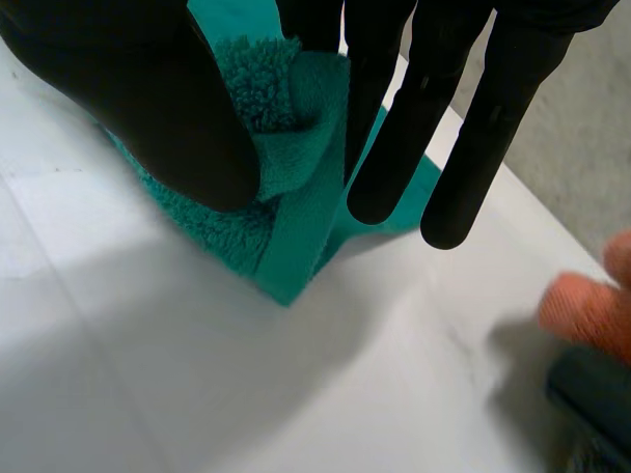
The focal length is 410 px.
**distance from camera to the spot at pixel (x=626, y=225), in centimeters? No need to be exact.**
about 48 cm

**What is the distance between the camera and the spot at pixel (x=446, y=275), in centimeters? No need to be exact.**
about 26 cm

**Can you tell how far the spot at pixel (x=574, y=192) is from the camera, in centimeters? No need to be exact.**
about 51 cm

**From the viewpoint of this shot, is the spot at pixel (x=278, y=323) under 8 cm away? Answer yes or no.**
no

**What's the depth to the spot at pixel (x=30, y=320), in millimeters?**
about 112 mm

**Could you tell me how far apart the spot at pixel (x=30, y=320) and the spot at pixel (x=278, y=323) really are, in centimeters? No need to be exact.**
about 8 cm

